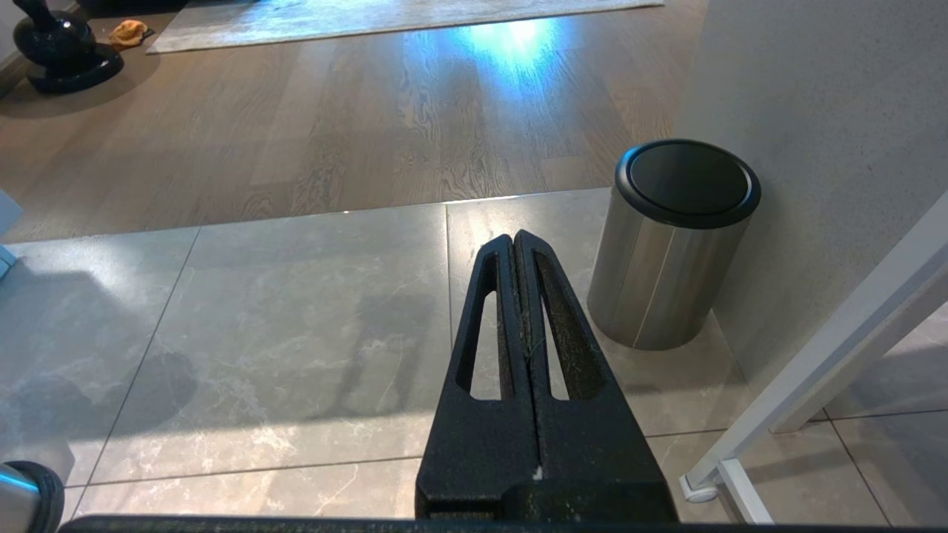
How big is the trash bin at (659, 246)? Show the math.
True span ≈ 36.2 cm
Endpoints: (616, 341), (706, 143)
Span in the image = √((706 − 616)² + (341 − 143)²) = 217 px
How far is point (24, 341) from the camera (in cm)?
93.7
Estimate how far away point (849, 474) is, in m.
0.697
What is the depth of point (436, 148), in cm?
127.1
